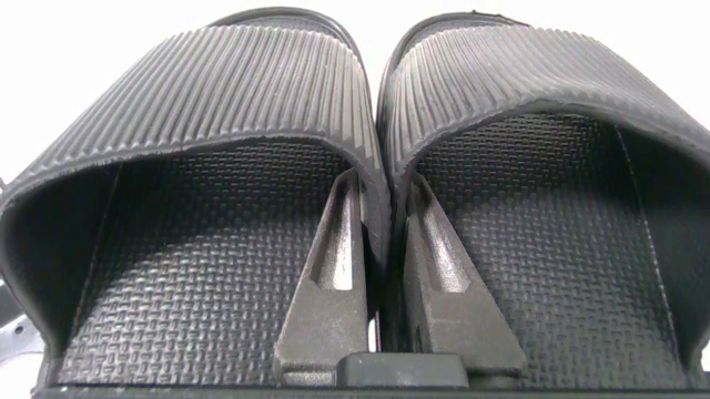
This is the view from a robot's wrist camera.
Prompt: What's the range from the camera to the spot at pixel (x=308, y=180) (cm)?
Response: around 12.0 cm

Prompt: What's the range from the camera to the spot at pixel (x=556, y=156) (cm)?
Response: around 13.1 cm

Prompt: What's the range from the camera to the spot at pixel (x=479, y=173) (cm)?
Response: around 12.4 cm

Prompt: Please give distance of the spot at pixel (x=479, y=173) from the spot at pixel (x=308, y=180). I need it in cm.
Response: around 5.8 cm

